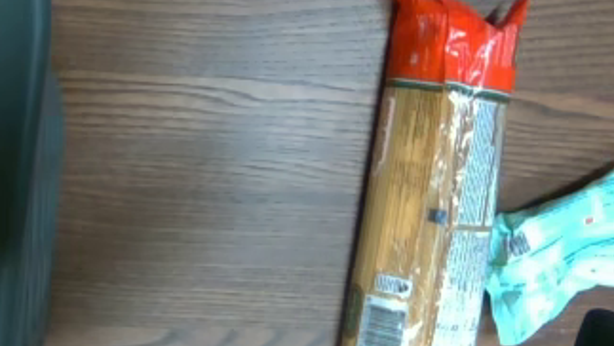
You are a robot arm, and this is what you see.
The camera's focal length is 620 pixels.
[request] From where this photo was taken, how far away is the long orange-ended pasta pack at column 434, row 229? Answer in cm.
[reply] It's about 38.7 centimetres away.
[request] please estimate depth for pixel column 52, row 337
Answer in cm.
[reply] It's 38.5 centimetres away.
[request] Estimate the camera's range to the teal packet at column 586, row 248. Answer in cm.
[reply] The camera is 41.5 centimetres from the teal packet at column 586, row 248.
[request] Depth estimate for pixel column 135, row 202, please. Answer in cm.
[reply] Maybe 38.7 centimetres.
